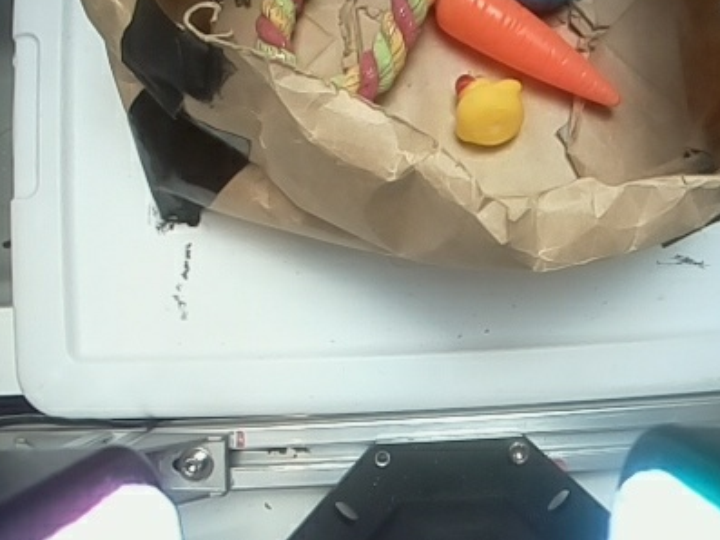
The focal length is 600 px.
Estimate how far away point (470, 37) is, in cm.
27.5
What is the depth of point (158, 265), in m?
0.289
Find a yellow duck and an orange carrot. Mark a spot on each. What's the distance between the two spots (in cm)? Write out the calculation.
Yellow duck: at (490, 111), depth: about 27.1 cm
Orange carrot: at (525, 42), depth: about 27.0 cm
Difference in the image plane: about 3.5 cm
Depth difference = 27.1 - 27.0 = 0.1 cm
Distance = sqrt(difference in the image plane^2 + depth difference^2) = sqrt(3.5^2 + 0.1^2) = 3.5 cm
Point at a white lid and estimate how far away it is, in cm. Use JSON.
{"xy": [425, 327], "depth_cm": 28.1}
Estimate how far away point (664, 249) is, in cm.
27.8
